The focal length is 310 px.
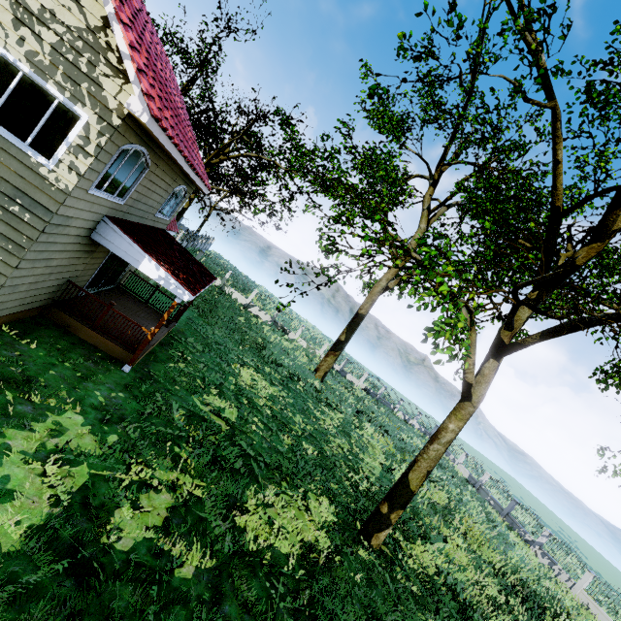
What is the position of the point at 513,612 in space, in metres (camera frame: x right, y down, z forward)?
(8.46, 12.58, 12.92)

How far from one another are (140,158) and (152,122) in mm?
2097

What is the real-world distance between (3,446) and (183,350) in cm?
831

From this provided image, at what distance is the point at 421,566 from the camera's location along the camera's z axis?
11484 mm

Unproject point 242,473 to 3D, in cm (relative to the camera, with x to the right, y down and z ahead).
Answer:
(-202, 482, 916)

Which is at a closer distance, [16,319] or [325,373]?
[16,319]

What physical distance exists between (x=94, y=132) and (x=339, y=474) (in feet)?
46.5

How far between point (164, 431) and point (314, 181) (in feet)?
73.1

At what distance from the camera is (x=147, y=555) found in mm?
5473

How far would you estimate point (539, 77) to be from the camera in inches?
271

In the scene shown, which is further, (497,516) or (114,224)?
(497,516)

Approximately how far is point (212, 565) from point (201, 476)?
7.13 feet

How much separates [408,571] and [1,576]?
36.9ft

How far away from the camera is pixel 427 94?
955 inches

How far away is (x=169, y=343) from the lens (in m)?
13.3

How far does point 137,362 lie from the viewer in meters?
10.3

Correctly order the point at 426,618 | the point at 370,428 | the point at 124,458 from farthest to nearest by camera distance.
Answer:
the point at 370,428 → the point at 426,618 → the point at 124,458

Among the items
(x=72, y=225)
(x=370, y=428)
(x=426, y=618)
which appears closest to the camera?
(x=72, y=225)

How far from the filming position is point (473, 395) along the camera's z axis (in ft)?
35.8

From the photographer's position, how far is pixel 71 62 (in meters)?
6.31

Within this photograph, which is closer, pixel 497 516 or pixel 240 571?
pixel 240 571

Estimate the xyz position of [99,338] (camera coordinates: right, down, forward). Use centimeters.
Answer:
(-658, 86, 969)

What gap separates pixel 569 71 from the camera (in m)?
10.3
